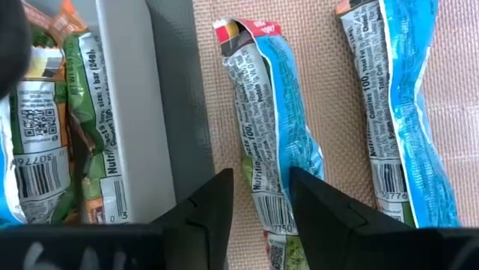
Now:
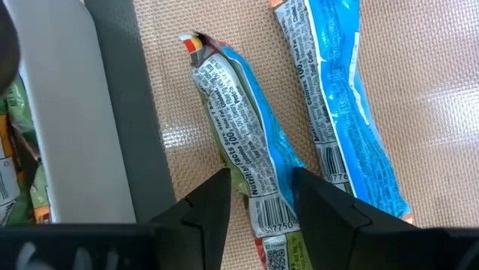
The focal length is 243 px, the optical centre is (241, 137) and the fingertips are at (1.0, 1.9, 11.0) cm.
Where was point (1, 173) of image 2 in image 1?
[57, 162]
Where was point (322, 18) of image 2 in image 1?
[398, 29]
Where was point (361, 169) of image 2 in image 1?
[423, 190]
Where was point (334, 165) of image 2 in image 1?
[393, 183]
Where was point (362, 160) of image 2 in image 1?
[425, 180]
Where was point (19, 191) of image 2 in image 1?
[70, 181]
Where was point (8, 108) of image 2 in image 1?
[68, 96]
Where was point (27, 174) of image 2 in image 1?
[77, 164]
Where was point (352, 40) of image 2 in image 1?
[423, 55]
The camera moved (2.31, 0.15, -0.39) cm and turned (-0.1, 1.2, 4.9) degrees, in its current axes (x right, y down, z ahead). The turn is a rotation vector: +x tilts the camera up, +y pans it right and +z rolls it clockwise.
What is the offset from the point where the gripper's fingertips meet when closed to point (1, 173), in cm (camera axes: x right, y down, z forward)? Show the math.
Same point in image 1: (57, 162)
Lens distortion: small
With the camera's turn undone = (57, 162) rotated by (0.1, -1.2, -4.9) degrees = (52, 178)
Parallax in x = 52 - 1 = 51 px
Pixels from centre = 52 - 241 = -189 px
Depth = (focal length · move right - pixels from centre · move ahead) / parallax = (243 · 2.31 - (-189) · (-0.39)) / 51 = (561.33 - 73.71) / 51 = 487.62 / 51 = 9.6 cm
Right of the camera = (x - centre x) · depth / focal length = (1 - 241) · 9.6 / 243 = -9.5 cm
Down from the camera = (y - centre y) · depth / focal length = (173 - 137) · 9.6 / 243 = 1.4 cm
Offset = (right, down, depth) - fingertips = (-9.5, 1.4, 9.6) - (1.0, 1.9, 11.0) = (-10.5, -0.5, -1.4) cm
Between the fingers? no
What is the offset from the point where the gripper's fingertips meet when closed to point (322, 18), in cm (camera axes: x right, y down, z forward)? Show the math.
Same point in image 1: (398, 29)
Lens distortion: small
With the camera's turn undone = (398, 29) rotated by (0.1, -1.2, -4.9) degrees = (381, 17)
Parallax in x = 381 - 322 = 59 px
Pixels from centre = 381 - 241 = 140 px
Depth = (focal length · move right - pixels from centre · move ahead) / parallax = (243 · 2.31 - 140 · (-0.39)) / 59 = (561.33 - (-54.6)) / 59 = 615.93 / 59 = 10.4 cm
Right of the camera = (x - centre x) · depth / focal length = (322 - 241) · 10.4 / 243 = 3.5 cm
Down from the camera = (y - centre y) · depth / focal length = (18 - 137) · 10.4 / 243 = -5.1 cm
Offset = (right, down, depth) - fingertips = (3.5, -5.1, 10.4) - (1.0, 1.9, 11.0) = (2.5, -7.0, -0.6) cm
Between the fingers? no
